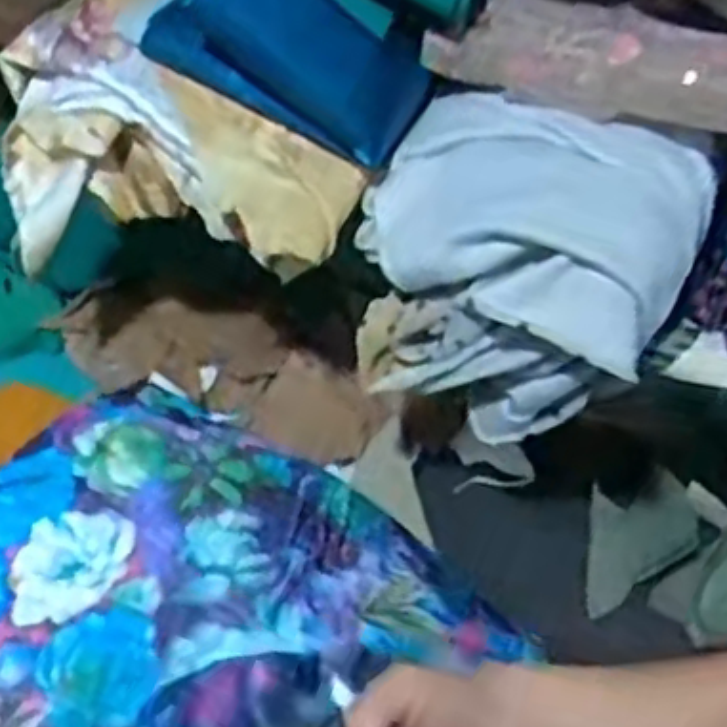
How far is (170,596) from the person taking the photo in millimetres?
607

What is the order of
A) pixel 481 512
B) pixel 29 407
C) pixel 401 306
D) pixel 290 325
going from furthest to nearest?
pixel 290 325
pixel 481 512
pixel 29 407
pixel 401 306

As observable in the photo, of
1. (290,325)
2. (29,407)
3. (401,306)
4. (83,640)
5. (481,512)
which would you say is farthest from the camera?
(290,325)

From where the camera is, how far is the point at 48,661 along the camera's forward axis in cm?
58.3

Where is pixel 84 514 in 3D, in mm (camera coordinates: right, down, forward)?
(-167, 90, 624)

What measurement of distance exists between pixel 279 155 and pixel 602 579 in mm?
456

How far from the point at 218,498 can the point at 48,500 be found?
0.103m

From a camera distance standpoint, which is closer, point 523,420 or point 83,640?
point 83,640

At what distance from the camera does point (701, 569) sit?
2.649ft

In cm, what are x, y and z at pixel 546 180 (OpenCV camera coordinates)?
(9.7, -9.7, 58.9)

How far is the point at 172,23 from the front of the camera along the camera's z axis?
2.066 feet

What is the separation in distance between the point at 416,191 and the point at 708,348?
7.67 inches

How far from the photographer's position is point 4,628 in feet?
1.940

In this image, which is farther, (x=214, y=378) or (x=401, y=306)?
(x=214, y=378)

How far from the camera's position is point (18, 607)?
599mm

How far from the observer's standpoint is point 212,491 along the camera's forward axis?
653 mm

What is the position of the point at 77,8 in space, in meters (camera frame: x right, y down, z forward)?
(-0.181, -0.223, 0.689)

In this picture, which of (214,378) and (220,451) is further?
(214,378)

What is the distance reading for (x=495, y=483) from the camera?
34.08 inches

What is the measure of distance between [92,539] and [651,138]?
0.392 m

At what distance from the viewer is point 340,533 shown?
0.668m

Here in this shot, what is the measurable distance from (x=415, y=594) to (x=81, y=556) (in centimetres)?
20.7

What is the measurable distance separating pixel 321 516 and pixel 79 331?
0.315 metres
